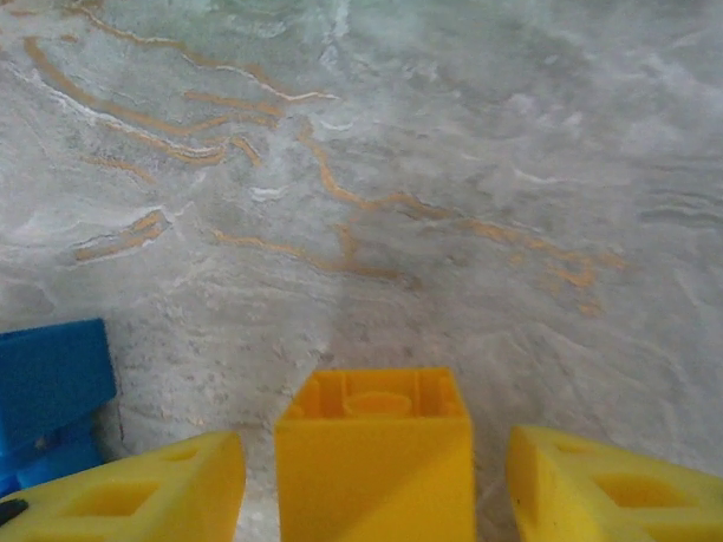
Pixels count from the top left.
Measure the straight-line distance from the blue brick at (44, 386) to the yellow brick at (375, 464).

About 2.6 in.

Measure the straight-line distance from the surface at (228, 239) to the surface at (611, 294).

About 3.4 in.

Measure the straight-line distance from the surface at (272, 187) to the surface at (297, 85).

About 0.9 in.

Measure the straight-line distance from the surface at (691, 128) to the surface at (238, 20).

About 3.9 in.

